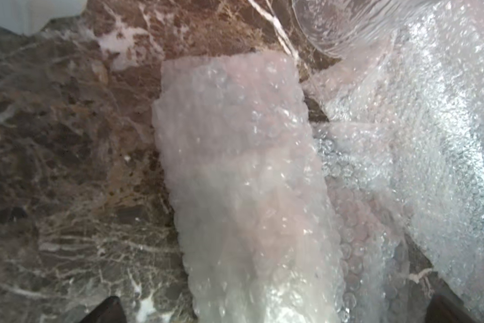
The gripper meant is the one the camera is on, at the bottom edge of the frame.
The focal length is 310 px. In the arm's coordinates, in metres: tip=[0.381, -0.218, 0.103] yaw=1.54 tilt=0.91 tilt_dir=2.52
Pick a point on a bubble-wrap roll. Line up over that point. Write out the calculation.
Bubble-wrap roll: pixel (258, 235)
Where the gripper would land: (193, 279)
Gap right in the image ~ 0.015 m
Gap up in the image ~ 0.019 m
Image right, in the arm's axes = (cos(yaw), sin(yaw)) = (cos(1.54), sin(1.54)) = (0.031, 1.000)
Image up, in the arm's axes = (-sin(yaw), cos(yaw)) = (-1.000, 0.031)
Move = gap right * image right + gap up * image up = 0.015 * (0.031, 1.000) + 0.019 * (-1.000, 0.031) = (-0.019, 0.016) m
Goal = tip + move = (0.381, -0.218) + (-0.019, 0.016) = (0.362, -0.202) m
Length of the move = sqrt((-0.019)**2 + 0.016**2) = 0.025 m
Lined up before moving (within 0.02 m)? 0.025 >= 0.02, so no
